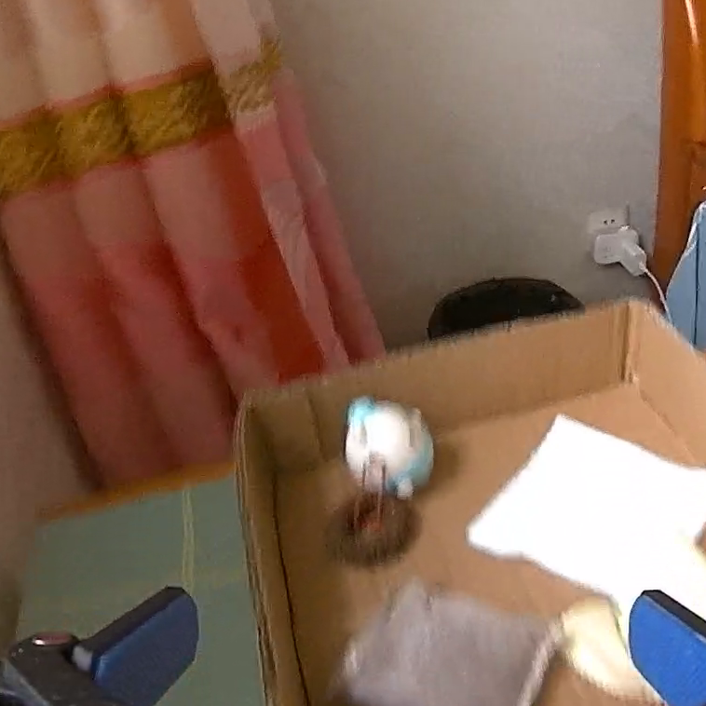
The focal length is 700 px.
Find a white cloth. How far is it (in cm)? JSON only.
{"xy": [599, 510], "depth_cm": 35.3}
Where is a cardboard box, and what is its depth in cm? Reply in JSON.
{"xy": [615, 367], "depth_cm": 43.8}
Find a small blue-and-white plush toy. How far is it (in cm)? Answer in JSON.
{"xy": [386, 447], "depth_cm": 36.1}
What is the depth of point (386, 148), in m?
1.000
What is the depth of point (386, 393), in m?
0.401
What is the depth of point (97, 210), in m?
0.543
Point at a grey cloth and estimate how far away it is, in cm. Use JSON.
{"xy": [459, 666], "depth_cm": 28.1}
